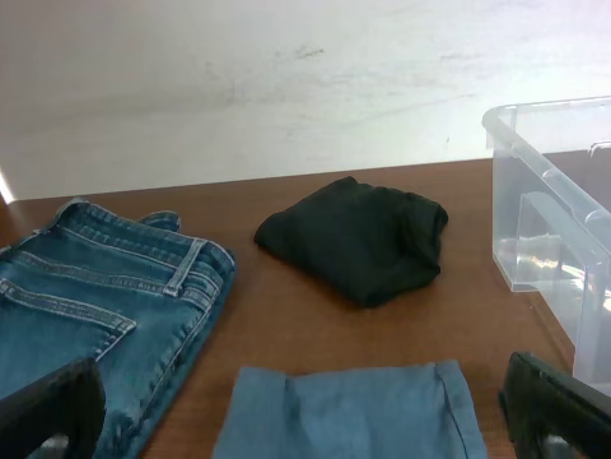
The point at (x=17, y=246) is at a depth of 15.2 inches.
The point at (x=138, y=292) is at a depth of 13.6 inches.
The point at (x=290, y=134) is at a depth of 23.8 inches.
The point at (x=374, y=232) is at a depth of 15.8 inches.
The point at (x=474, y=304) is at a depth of 13.7 inches.
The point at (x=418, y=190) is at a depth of 21.4 inches.
